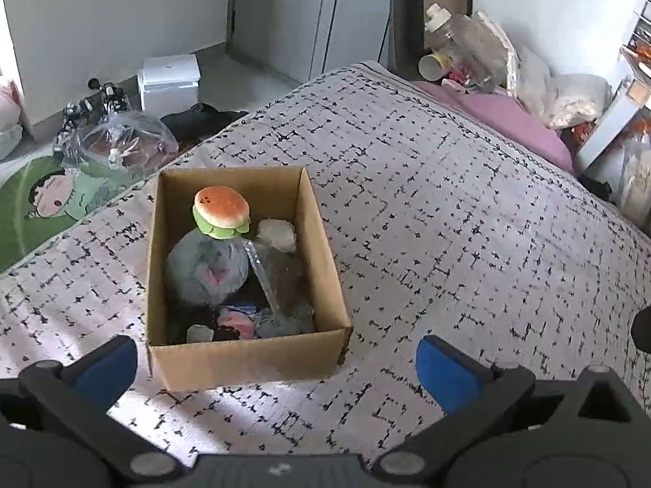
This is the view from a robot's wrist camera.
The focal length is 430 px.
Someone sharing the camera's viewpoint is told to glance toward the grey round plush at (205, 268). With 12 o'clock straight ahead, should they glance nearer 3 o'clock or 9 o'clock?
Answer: 9 o'clock
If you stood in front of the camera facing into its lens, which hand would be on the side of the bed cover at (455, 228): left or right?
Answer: Left
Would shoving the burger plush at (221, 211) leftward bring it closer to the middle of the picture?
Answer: No
